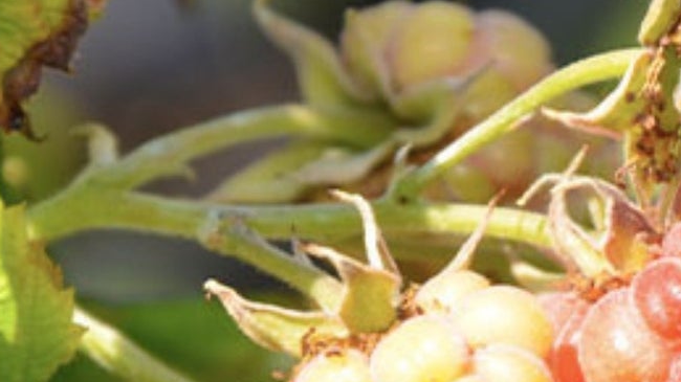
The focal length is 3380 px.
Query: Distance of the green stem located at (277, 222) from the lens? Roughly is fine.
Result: Maybe 15 cm.
